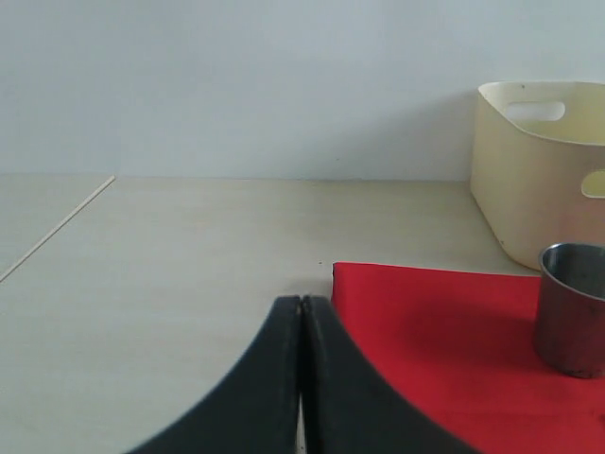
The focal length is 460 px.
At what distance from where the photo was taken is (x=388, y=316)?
1.359 ft

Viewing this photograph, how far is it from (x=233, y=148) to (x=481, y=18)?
37.7 cm

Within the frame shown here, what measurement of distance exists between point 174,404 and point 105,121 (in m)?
0.482

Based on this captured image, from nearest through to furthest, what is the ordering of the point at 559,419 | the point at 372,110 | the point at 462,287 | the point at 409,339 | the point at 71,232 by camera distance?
the point at 559,419 → the point at 409,339 → the point at 462,287 → the point at 71,232 → the point at 372,110

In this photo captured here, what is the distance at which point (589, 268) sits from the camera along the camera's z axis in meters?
0.381

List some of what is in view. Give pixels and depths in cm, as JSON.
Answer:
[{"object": "cup", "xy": [574, 308], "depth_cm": 32.9}]

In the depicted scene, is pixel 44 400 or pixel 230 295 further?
pixel 230 295

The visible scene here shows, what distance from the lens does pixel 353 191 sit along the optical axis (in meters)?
0.673

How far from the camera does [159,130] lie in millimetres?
694

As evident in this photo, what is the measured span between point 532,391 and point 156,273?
0.363m

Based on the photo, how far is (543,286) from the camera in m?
0.359

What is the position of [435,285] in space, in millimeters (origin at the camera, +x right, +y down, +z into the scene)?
(131, 77, 454)

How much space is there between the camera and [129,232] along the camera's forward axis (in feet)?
1.889

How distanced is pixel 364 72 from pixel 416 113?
9.4 cm

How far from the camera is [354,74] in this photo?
2.080 feet

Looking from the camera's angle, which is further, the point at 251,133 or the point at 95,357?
the point at 251,133

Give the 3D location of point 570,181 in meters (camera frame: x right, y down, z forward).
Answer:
(0.249, -0.023, 0.434)

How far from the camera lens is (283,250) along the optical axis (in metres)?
0.531
